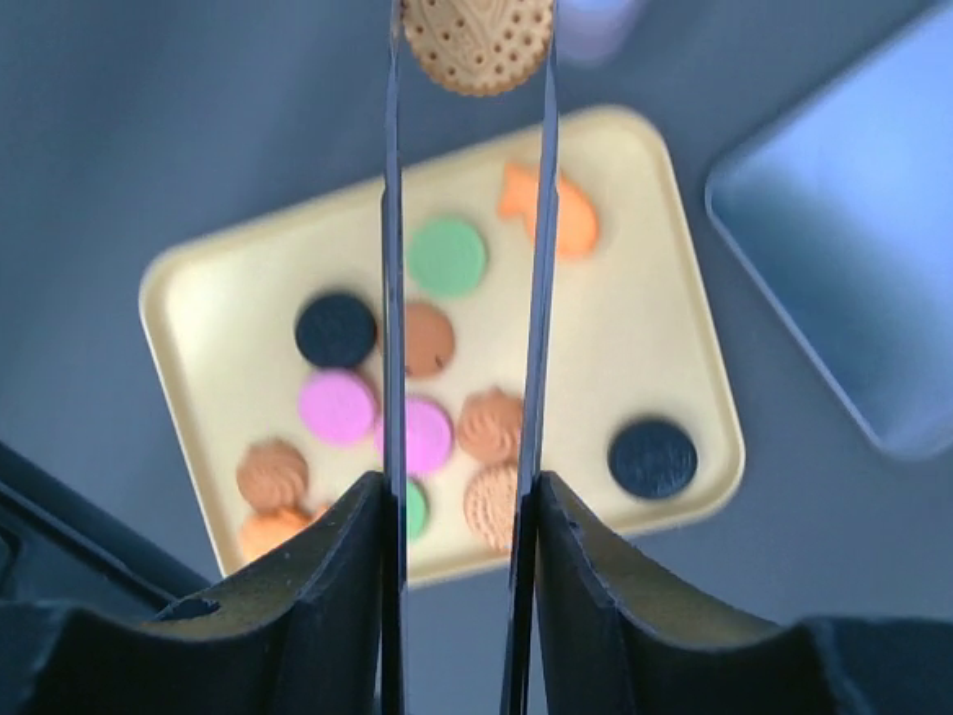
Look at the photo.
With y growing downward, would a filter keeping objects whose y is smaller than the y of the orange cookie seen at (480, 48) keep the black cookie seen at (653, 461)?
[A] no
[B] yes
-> A
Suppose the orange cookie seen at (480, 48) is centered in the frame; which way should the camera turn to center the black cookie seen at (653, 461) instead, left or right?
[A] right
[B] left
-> A
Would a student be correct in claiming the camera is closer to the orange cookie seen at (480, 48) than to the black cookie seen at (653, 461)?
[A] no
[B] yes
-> B
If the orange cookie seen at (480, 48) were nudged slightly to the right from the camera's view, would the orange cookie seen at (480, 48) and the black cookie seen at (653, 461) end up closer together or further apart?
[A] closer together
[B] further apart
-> A
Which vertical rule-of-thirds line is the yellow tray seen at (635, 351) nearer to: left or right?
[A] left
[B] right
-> B
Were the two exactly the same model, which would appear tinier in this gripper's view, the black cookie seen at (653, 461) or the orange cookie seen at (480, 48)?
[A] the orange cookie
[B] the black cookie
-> B
